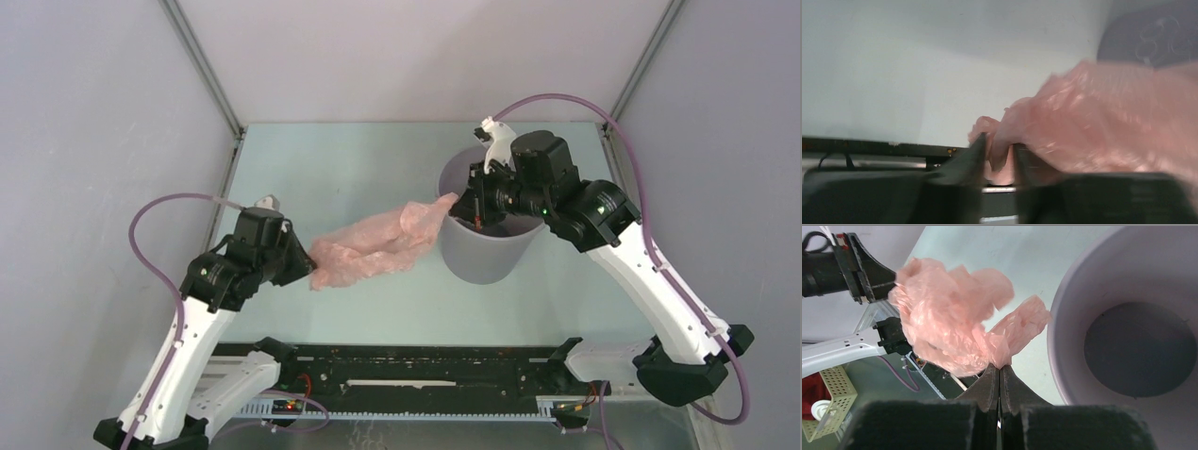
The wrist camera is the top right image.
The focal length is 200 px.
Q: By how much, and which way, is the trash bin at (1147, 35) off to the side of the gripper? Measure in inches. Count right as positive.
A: 9.5
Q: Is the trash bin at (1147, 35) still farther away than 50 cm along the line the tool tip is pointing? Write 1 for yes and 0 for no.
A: 0
